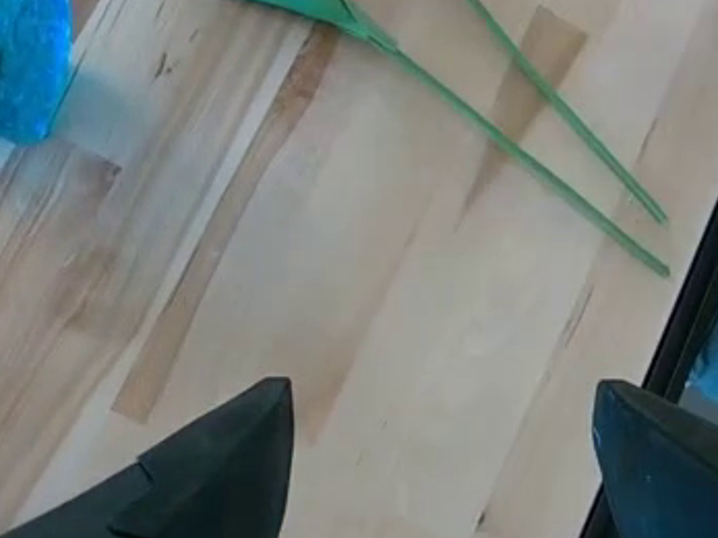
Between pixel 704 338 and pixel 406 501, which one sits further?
pixel 704 338

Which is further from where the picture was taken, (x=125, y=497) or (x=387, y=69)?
(x=387, y=69)

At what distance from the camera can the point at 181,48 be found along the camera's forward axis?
1.027 ft

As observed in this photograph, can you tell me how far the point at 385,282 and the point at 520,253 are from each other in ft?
0.23

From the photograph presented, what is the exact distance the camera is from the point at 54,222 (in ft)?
0.98

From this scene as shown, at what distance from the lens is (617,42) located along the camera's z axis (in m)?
0.35

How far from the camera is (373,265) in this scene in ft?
1.05

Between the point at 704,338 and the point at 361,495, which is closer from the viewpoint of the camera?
the point at 361,495

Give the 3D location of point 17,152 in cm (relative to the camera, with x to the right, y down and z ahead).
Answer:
(-14.7, -5.0, 29.8)

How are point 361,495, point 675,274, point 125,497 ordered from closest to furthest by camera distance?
point 125,497 → point 361,495 → point 675,274

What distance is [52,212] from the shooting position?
298mm

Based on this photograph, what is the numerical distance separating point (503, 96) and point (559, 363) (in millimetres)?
137

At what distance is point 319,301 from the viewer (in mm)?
314

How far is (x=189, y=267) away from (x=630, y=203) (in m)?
0.22

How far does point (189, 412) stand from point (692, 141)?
0.29 m

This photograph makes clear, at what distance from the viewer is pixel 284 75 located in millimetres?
320

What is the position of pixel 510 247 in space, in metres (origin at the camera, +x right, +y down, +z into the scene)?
(0.076, -0.011, 0.332)

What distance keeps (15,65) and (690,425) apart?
0.752 ft

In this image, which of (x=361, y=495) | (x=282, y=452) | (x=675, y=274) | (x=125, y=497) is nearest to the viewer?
(x=125, y=497)

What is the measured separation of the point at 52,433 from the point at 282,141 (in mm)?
164

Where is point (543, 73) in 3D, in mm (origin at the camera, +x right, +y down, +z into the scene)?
(95, -100, 343)

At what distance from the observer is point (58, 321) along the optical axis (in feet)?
0.97

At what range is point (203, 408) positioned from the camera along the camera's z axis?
0.989 ft
